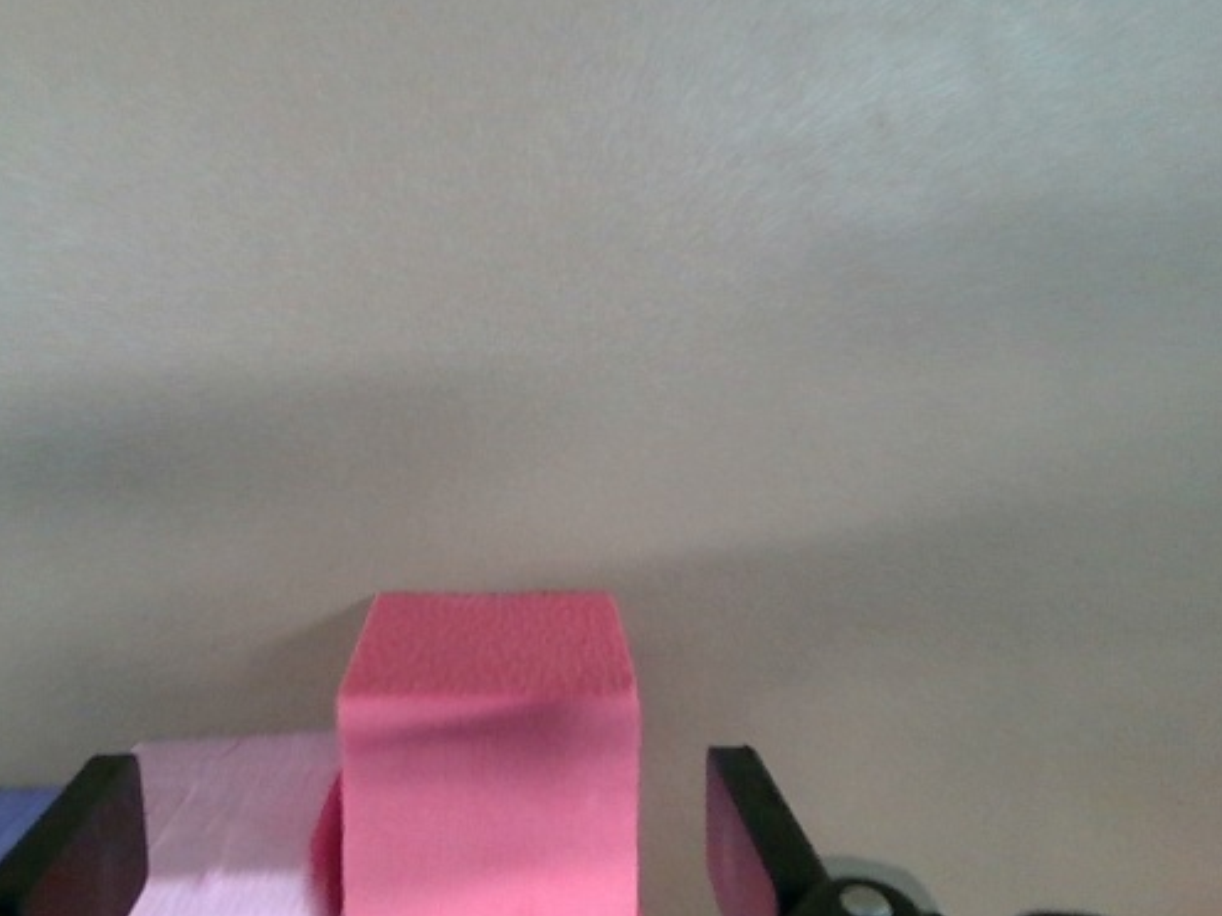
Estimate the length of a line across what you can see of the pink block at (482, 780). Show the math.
Actual size ≈ 5.6 cm
Edges: (344, 780), (638, 780)
Size in pixels = 638 - 344 = 294 px
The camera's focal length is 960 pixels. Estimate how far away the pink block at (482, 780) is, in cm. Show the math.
Depth = focal length × actual size / size in pixels = 960 × 5.6 / 294 = 18.3 cm
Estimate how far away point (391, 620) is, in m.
0.223
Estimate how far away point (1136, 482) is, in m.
0.231
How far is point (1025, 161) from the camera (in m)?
0.220
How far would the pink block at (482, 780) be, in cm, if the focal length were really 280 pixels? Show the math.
Depth = focal length × actual size / size in pixels = 280 × 5.6 / 294 = 5.3 cm
